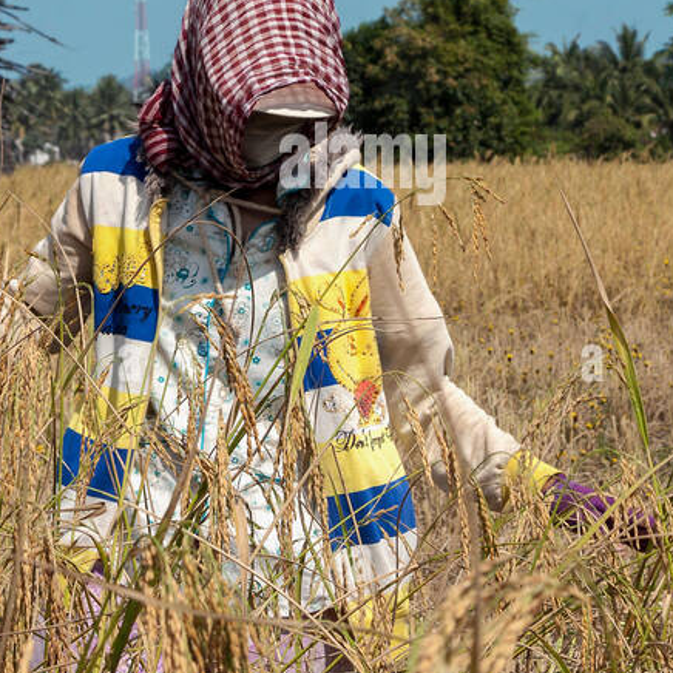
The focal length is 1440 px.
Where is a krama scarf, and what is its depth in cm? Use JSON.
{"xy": [241, 64], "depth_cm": 175.8}
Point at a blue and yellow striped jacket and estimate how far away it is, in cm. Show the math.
Location: (311, 371)
Edge pixels: (74, 190), (415, 519)
Size in pixels = sqrt((415 - 74)^2 + (519 - 190)^2) = 474 px
Actual size ≈ 60.4 cm
Depth = focal length * actual size / size in pixels = 1440 * 60.4 / 474 = 183.5 cm
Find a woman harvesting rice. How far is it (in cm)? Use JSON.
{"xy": [250, 331], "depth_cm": 187.1}
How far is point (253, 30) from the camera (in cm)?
177.1
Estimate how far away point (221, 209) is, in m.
1.909
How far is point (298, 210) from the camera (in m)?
1.892
